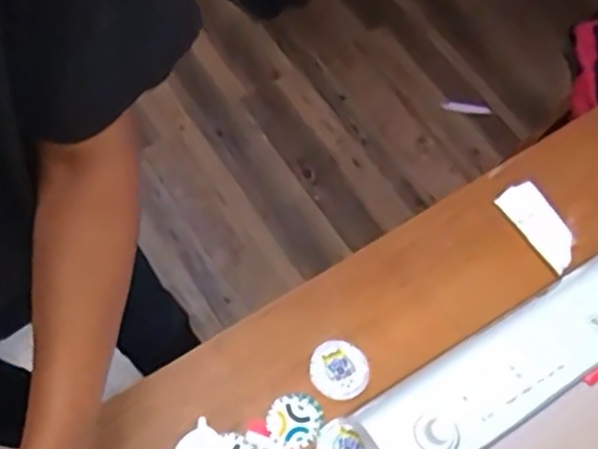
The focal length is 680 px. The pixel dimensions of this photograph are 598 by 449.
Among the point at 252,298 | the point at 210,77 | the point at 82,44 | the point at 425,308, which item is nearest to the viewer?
the point at 82,44

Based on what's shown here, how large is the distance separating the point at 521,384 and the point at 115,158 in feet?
1.545

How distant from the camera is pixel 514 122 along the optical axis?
6.297 ft

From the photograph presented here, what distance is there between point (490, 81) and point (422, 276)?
128.2 centimetres

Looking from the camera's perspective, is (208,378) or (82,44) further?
(208,378)

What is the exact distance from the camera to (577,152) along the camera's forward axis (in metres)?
0.914

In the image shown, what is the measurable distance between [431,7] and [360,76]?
337mm

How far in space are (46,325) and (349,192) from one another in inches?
53.00

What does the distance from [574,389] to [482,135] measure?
1281mm

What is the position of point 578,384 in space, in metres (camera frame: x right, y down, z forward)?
(0.262, 0.153, 0.680)

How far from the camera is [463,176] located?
1.818 metres

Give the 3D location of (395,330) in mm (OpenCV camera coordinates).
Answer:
(107, 119, 781)

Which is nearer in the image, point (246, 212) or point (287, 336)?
point (287, 336)

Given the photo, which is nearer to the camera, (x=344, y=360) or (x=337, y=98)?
(x=344, y=360)

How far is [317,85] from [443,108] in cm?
34.3

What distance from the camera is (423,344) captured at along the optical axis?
0.778 m

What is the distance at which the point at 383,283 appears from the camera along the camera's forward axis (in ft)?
2.655

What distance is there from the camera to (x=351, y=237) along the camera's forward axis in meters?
1.698

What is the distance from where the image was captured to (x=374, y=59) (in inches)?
76.80

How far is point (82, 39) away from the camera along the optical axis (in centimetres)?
34.3

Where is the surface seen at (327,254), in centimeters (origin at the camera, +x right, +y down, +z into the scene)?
(6.5, 7.4, 166.7)

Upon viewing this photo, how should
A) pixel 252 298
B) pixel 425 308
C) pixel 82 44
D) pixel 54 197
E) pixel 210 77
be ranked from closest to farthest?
pixel 82 44, pixel 54 197, pixel 425 308, pixel 252 298, pixel 210 77

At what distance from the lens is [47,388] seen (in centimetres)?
45.8
